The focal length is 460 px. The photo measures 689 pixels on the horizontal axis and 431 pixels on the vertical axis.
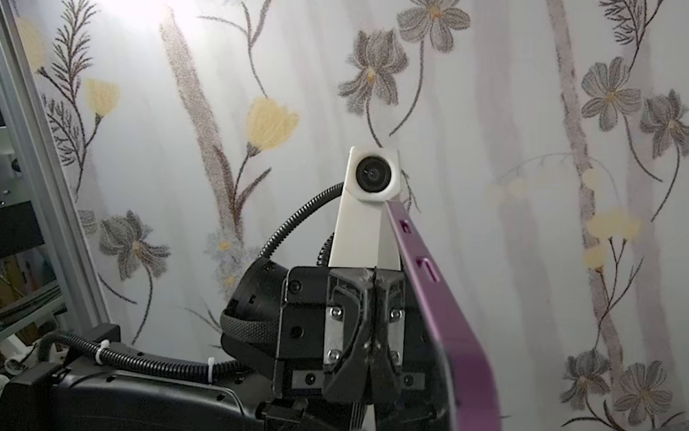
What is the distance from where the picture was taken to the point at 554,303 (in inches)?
28.51

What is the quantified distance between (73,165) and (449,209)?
0.552 meters

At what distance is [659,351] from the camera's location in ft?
2.367

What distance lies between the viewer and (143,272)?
0.761 meters

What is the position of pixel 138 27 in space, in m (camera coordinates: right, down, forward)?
(-0.280, -0.246, 0.689)

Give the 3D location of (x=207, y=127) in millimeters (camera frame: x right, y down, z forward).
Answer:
(-192, -122, 710)

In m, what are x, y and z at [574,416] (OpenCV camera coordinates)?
(0.393, 0.320, 0.757)

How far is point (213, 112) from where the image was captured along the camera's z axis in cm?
70.4

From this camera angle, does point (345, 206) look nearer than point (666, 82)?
Yes

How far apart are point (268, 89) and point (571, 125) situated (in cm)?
45.6

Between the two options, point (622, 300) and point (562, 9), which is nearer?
point (562, 9)

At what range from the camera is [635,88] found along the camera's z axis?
2.101ft

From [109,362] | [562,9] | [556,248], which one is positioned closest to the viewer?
[109,362]

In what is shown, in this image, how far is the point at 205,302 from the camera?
0.764 m

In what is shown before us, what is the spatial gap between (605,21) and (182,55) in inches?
24.20

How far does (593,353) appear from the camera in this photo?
0.734m

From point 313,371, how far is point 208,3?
562 millimetres

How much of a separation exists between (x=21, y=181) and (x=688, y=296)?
43.36 inches

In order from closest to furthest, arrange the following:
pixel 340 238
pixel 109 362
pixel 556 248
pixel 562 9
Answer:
pixel 340 238 → pixel 109 362 → pixel 562 9 → pixel 556 248

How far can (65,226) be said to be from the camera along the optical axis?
0.744 meters

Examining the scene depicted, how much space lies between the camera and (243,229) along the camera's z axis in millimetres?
736

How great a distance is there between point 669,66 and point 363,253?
0.632 meters
